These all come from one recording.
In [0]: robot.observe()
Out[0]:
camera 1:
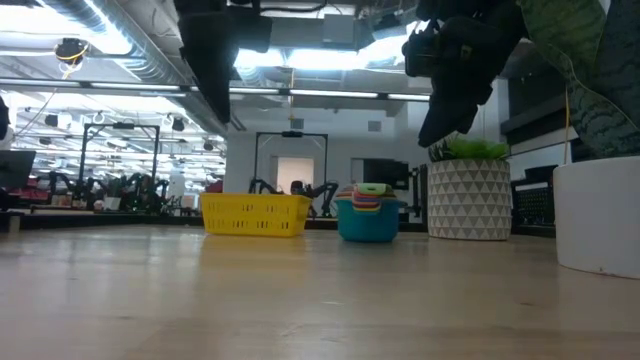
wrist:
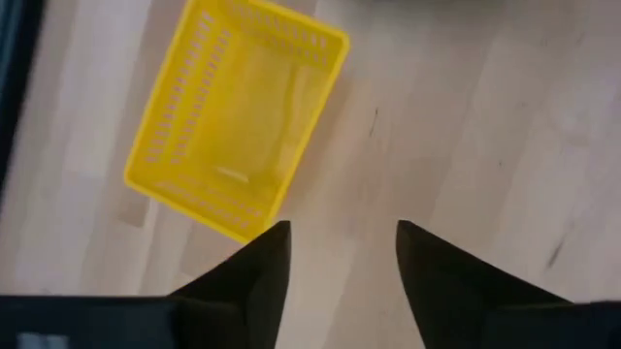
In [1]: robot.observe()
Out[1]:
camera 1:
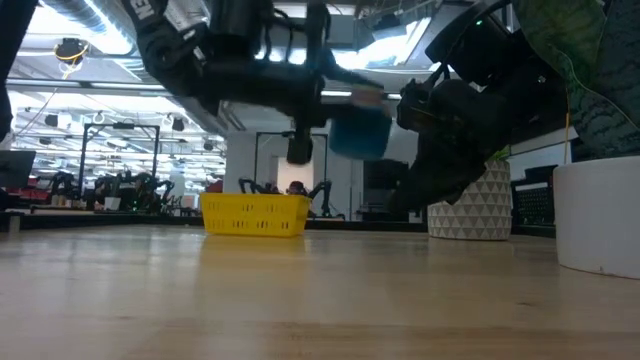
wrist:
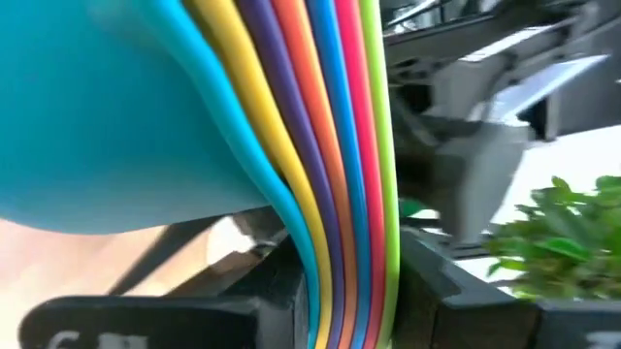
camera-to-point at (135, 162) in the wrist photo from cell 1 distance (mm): 73
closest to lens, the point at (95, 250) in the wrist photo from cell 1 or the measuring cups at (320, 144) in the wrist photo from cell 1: measuring cups at (320, 144) in the wrist photo from cell 1
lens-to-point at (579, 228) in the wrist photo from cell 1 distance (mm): 293
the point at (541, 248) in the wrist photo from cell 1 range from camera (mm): 310
